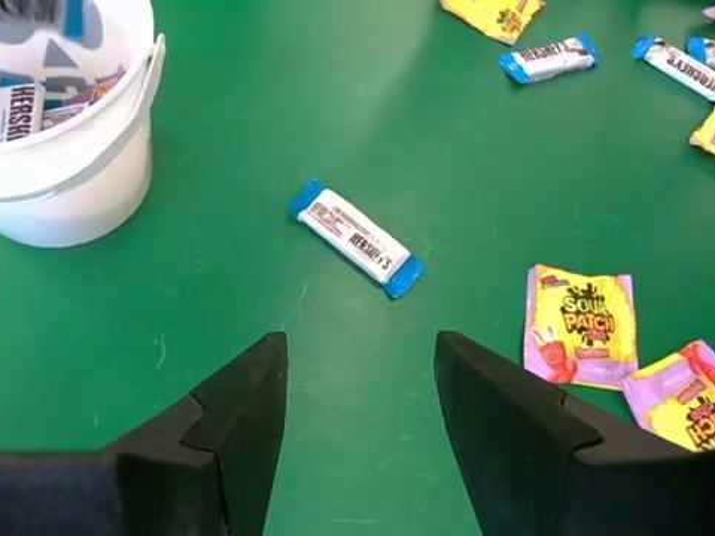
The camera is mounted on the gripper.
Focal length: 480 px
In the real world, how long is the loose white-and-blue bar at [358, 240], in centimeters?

About 9.5 cm, I think.

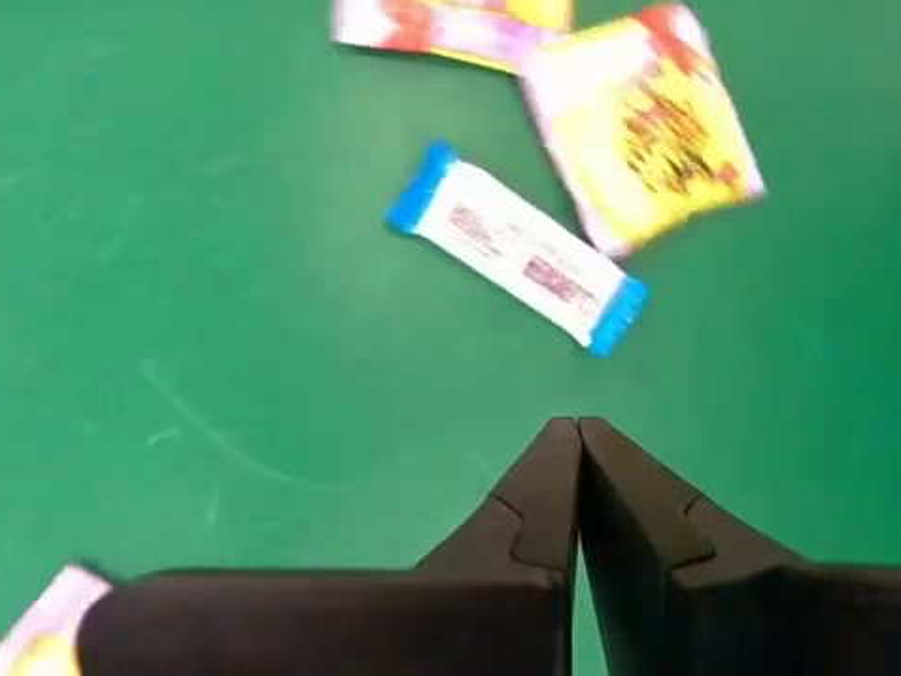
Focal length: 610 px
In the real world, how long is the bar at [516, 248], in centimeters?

About 9.5 cm, I think.

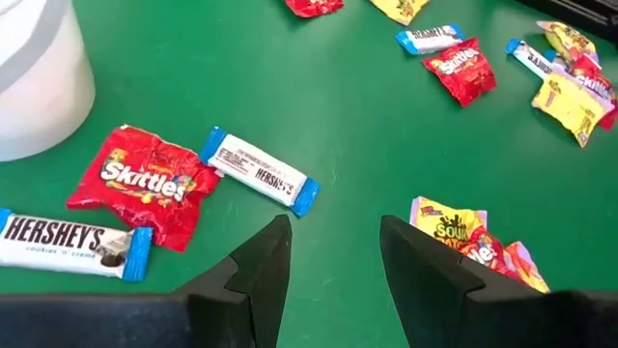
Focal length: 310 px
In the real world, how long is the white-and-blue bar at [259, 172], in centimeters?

About 9.6 cm, I think.

